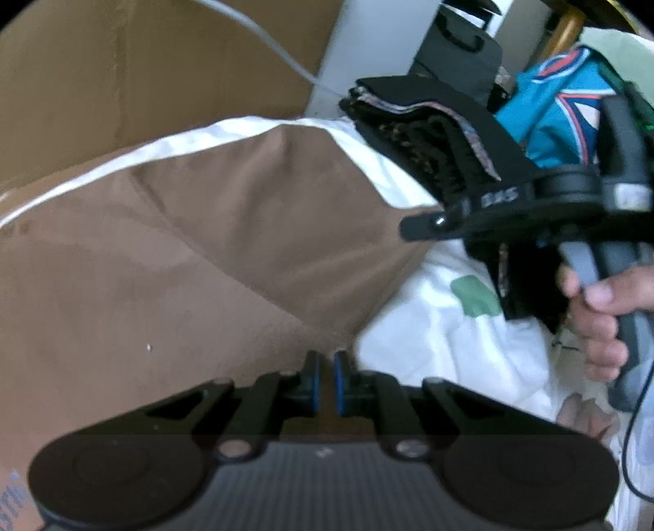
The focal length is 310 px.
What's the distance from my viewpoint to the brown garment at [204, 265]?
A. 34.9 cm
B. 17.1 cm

B

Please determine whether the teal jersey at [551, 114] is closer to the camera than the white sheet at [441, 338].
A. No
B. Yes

A

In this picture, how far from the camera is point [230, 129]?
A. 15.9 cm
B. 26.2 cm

B

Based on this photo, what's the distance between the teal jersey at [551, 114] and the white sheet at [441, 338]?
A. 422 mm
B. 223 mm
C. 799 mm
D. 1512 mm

A

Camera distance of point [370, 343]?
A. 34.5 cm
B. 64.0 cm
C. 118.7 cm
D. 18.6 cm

D

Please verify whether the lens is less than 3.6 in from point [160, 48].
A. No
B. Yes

A

